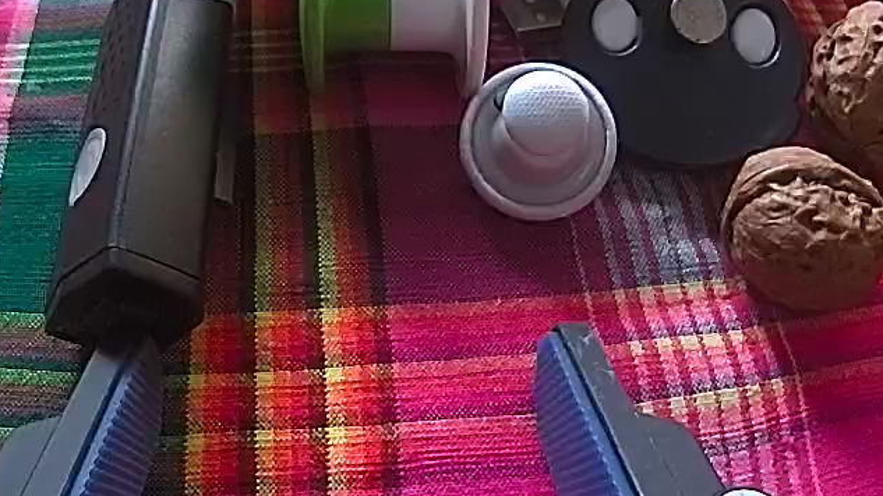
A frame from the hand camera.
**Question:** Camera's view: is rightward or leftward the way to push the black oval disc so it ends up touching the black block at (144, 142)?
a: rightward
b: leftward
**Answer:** b

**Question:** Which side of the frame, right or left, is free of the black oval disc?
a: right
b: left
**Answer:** b

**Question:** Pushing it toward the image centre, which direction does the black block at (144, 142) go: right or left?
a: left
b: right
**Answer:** b

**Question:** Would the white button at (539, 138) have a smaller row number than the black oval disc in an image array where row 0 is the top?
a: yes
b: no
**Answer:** b

